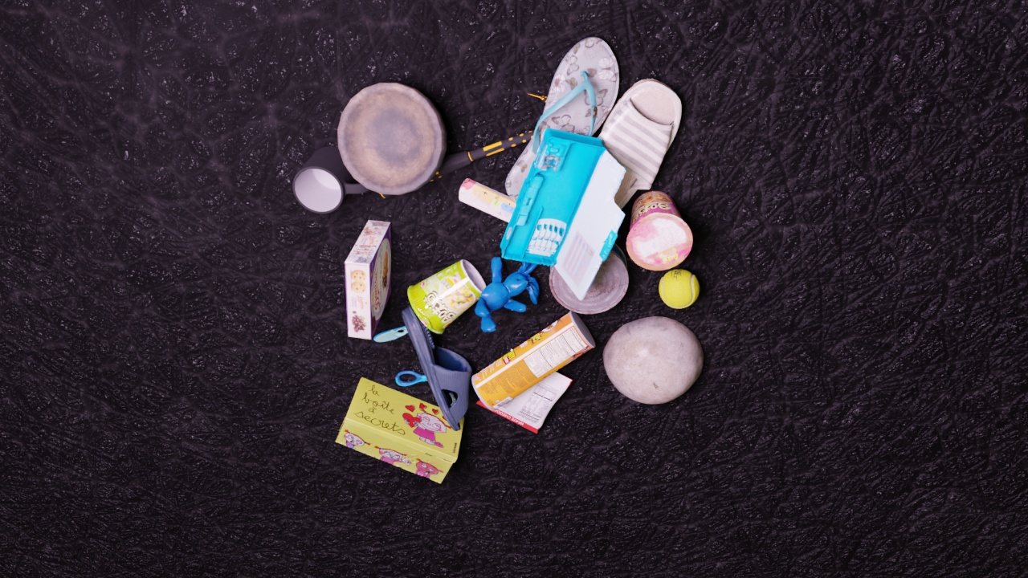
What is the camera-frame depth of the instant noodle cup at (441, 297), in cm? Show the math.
Edges: (417, 318), (475, 268)
Actual size parallel to the image plane: about 12.9 cm
Size in pixels = sqrt((475 - 417)^2 + (318 - 268)^2) = 77 px
Focal length: about 740 px
Distance from the camera = focal length * actual size / size in pixels = 740 * 12.9 / 77 = 124.0 cm
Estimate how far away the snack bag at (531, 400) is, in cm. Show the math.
Edges: (490, 411), (571, 379)
Actual size parallel to the image plane: about 16.3 cm
Size in pixels = sqrt((571 - 490)^2 + (411 - 379)^2) = 87 px
Distance from the camera = focal length * actual size / size in pixels = 740 * 16.3 / 87 = 138.6 cm
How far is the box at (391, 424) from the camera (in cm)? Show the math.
Edges: (347, 409), (459, 452)
Actual size parallel to the image plane: about 22.7 cm
Size in pixels = sqrt((459 - 347)^2 + (452 - 409)^2) = 120 px
Distance from the camera = focal length * actual size / size in pixels = 740 * 22.7 / 120 = 140.0 cm
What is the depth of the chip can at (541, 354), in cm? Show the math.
Edges: (477, 396), (586, 326)
Actual size parallel to the image plane: about 22.7 cm
Size in pixels = sqrt((586 - 477)^2 + (396 - 326)^2) = 130 px
Distance from the camera = focal length * actual size / size in pixels = 740 * 22.7 / 130 = 129.2 cm
